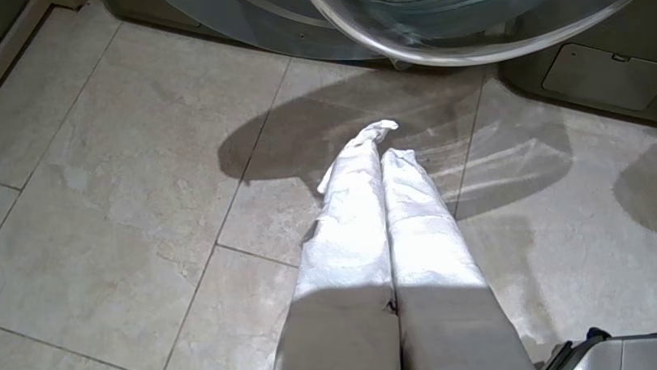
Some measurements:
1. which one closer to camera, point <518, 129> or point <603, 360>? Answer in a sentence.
Point <603, 360> is closest.
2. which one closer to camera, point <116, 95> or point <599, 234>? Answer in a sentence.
Point <599, 234> is closest.
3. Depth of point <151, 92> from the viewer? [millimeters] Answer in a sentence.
The depth is 963mm.
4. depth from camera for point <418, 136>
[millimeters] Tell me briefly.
901mm from the camera.
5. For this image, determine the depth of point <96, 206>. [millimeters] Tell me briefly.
Maybe 869mm.
